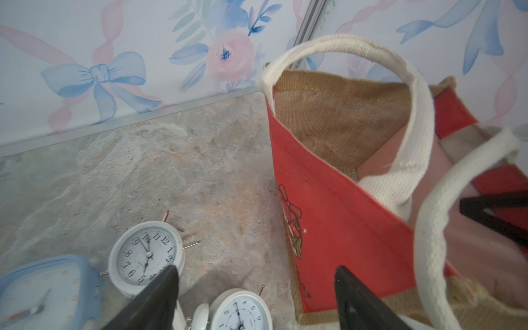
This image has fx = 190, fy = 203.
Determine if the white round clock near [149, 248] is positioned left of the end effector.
yes

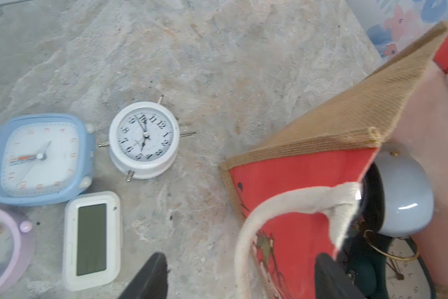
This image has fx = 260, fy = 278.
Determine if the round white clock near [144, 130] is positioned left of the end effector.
yes

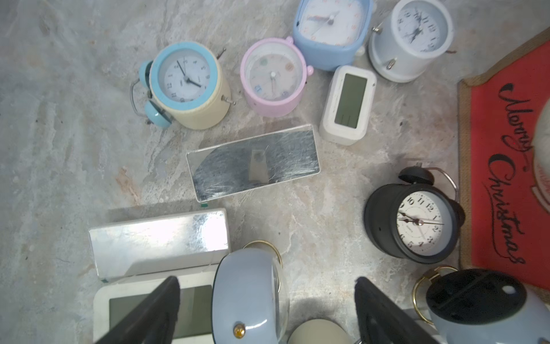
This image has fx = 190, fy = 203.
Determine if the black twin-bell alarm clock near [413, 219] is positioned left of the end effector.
no

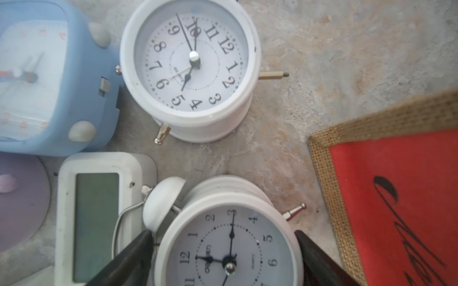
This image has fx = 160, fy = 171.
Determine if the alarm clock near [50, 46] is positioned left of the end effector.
yes

